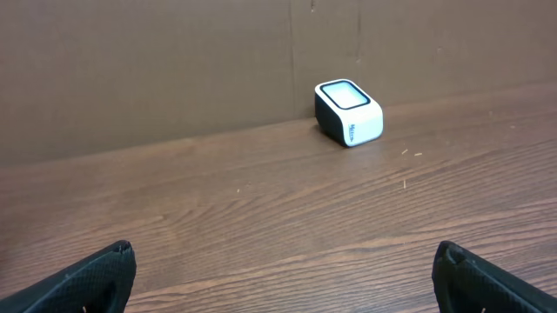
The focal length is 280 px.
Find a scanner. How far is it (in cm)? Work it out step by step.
Location: (349, 112)
Endpoints: (318, 121), (376, 102)
Apparent size = √((376 - 318)² + (121 - 102)²) = 61 px
Actual size ≈ 11.5 cm
Distance = focal length × actual size / apparent size = 280 × 11.5 / 61 = 52.8 cm
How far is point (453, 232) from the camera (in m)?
0.319
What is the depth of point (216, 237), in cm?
34.5
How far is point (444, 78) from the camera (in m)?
0.673
